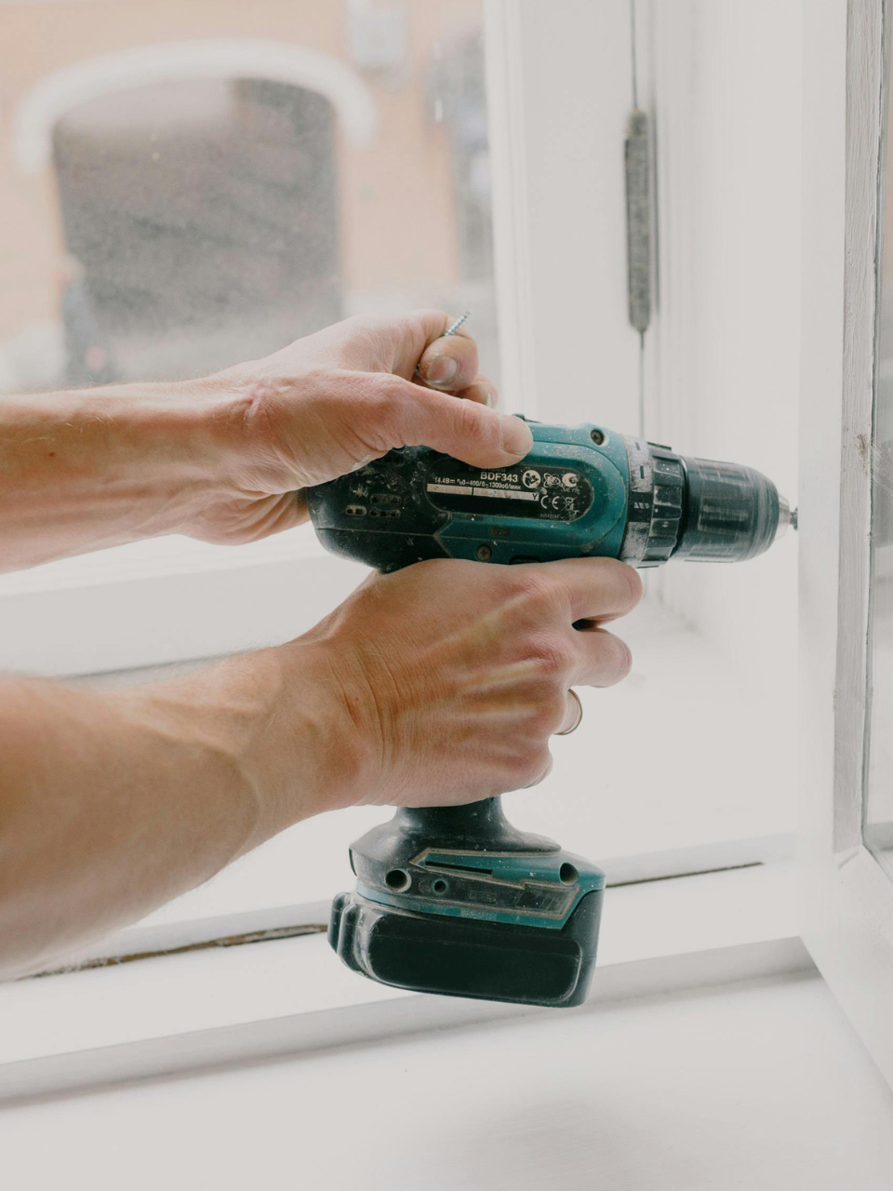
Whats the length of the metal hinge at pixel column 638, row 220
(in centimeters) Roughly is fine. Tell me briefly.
Around 11 centimeters, longest side.
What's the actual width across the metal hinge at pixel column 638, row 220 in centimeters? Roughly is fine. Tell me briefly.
1 centimeter or so.
